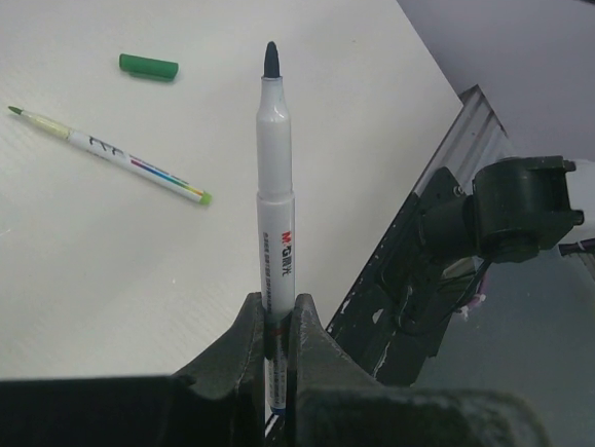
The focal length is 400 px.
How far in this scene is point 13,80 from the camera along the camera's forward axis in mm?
253

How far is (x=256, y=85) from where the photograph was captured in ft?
1.202

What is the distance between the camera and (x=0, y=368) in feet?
0.706

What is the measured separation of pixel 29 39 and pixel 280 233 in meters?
0.261

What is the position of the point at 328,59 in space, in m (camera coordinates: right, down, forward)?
(0.033, -0.177, 0.434)

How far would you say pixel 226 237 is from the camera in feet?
1.026

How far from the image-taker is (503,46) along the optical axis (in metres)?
0.552

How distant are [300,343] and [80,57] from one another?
28.0 cm

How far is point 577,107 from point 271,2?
1.463 feet

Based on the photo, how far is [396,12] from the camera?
538 millimetres

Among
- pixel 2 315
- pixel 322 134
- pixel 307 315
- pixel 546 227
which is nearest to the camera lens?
pixel 307 315

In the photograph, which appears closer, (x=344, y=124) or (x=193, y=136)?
(x=193, y=136)

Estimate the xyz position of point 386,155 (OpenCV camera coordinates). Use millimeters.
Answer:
(101, -77, 454)

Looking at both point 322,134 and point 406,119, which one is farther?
point 406,119

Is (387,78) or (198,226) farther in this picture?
(387,78)

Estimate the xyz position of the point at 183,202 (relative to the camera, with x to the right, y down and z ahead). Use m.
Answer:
(-0.085, -0.015, 0.299)

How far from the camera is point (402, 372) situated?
37.8 centimetres

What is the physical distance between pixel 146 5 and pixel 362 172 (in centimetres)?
24.5

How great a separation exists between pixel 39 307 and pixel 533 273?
24.12 inches

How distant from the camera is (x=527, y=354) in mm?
521

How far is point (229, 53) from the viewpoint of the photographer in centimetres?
35.6

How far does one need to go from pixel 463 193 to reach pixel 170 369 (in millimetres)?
418

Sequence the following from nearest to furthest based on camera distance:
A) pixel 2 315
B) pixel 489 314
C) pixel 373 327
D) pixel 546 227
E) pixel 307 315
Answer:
pixel 307 315, pixel 2 315, pixel 546 227, pixel 373 327, pixel 489 314
